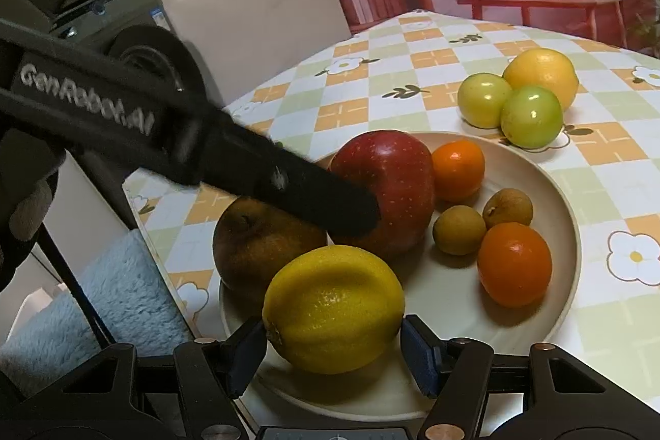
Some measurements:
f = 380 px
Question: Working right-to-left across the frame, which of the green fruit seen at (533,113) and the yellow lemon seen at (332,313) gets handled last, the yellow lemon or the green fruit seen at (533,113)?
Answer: the yellow lemon

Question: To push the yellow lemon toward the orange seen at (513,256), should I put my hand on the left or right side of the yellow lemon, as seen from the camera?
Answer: left

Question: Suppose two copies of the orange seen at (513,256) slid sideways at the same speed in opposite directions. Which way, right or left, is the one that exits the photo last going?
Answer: left

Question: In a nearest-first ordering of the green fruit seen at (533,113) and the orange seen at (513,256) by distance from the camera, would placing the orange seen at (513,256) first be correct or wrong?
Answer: correct

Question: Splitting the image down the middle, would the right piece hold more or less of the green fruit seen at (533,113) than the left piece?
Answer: more

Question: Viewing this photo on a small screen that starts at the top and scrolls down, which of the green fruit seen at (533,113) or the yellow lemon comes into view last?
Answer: the yellow lemon

